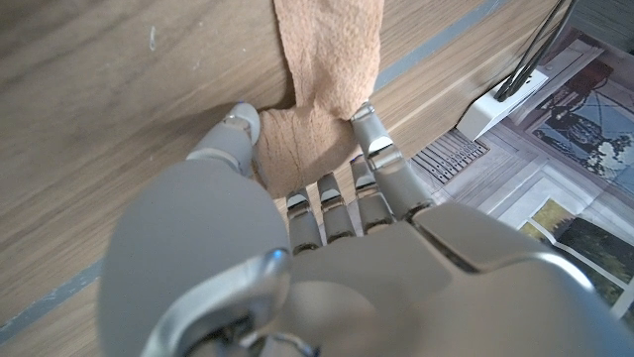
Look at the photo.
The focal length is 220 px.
Pixel (171, 16) is at a depth of 7.4 cm.
For pixel (404, 52) versus pixel (177, 57), the deeper object is pixel (404, 52).
From where the picture was taken, pixel (495, 32) is about 20.2 cm away.
